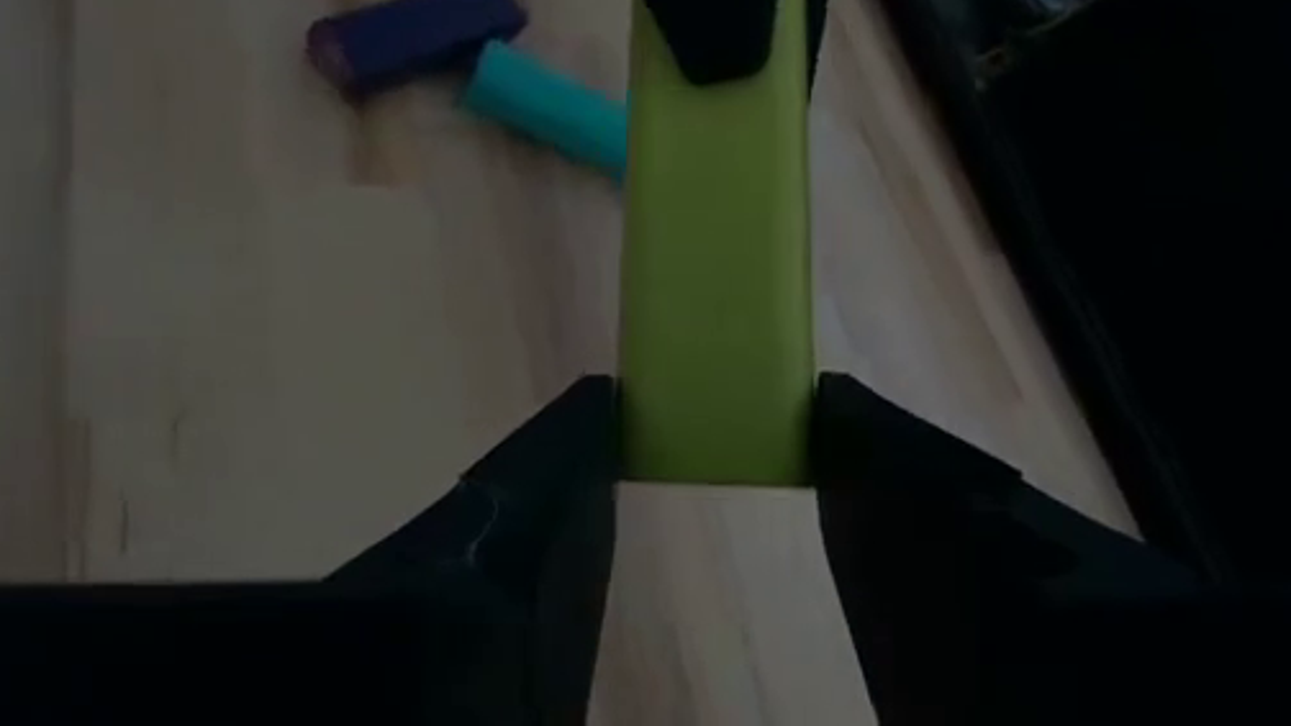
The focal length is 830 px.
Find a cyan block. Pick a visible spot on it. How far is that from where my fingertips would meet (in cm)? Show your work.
Where the fingertips would meet: at (711, 412), depth ≈ 10.9 cm
Cyan block: at (550, 103), depth ≈ 28.0 cm
Forward = object depth - fingertip depth = 28.0 - 10.9 = 17.1 cm
Right of the fingertips ≈ -3.8 cm
Down from the fingertips ≈ -7.5 cm
Total distance = √(forward² + right² + down²) = √(17.1² + (-3.8)² + (-7.5)²) = 19.1 cm
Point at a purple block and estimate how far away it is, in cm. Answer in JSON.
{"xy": [414, 29], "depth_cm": 26.6}
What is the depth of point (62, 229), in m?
0.197
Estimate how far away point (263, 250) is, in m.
0.220
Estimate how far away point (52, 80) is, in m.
0.214
